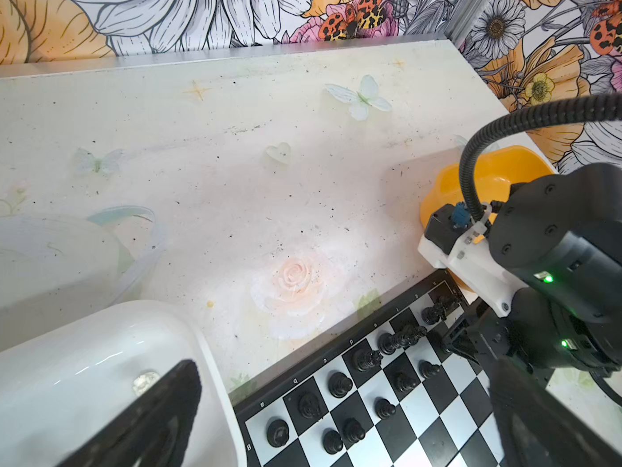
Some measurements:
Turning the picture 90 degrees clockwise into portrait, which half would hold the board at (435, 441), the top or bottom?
bottom

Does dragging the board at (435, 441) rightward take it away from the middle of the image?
yes

